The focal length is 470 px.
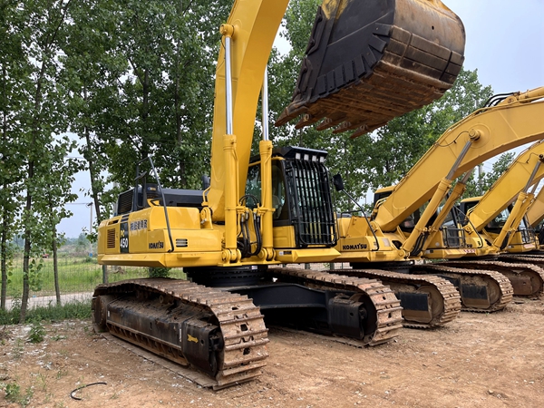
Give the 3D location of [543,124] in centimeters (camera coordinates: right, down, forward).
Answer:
(480, -140, 835)

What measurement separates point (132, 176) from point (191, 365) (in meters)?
7.70

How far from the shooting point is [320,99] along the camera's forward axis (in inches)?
230

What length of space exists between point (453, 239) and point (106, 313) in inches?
315

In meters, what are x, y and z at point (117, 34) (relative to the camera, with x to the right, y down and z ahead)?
(-3.81, -4.19, 11.65)

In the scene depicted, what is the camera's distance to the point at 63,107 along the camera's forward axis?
30.7 ft

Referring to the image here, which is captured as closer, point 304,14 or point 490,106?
point 490,106

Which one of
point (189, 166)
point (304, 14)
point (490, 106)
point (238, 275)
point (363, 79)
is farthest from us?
point (304, 14)

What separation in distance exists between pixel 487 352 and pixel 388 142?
12085 millimetres

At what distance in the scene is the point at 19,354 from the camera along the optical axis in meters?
6.56

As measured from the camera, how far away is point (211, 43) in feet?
45.1

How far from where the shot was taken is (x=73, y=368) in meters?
5.86

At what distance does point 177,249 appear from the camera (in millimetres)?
6035

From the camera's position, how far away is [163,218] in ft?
21.3

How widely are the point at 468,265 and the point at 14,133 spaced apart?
405 inches

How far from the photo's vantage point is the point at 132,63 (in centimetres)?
1217

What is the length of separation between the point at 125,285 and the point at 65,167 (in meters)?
3.94

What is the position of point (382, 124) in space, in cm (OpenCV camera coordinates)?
(153, -110, 657)

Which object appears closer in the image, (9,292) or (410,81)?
(410,81)

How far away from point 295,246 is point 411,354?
6.84ft

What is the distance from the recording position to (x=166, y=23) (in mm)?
11680

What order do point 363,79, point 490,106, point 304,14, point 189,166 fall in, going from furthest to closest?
point 304,14 > point 189,166 > point 490,106 > point 363,79

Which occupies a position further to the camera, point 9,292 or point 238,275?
point 9,292
